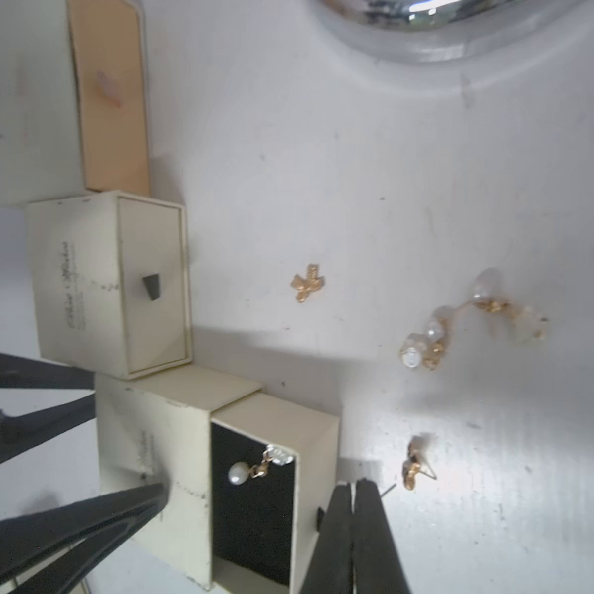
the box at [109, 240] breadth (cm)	8.5
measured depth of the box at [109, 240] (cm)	14.7
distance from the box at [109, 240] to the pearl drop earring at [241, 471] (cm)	11.3
